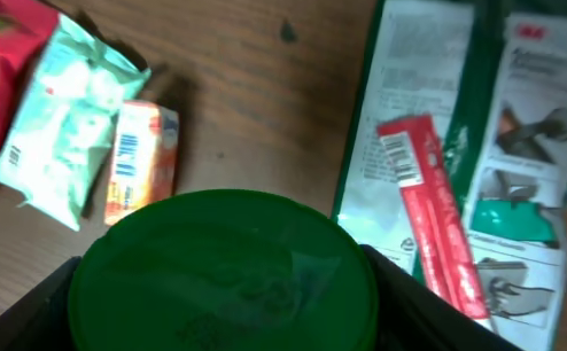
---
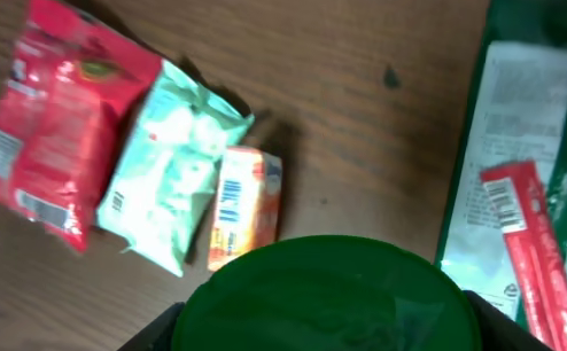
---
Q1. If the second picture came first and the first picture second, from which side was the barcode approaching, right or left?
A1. right

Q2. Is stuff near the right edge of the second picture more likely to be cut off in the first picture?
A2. no

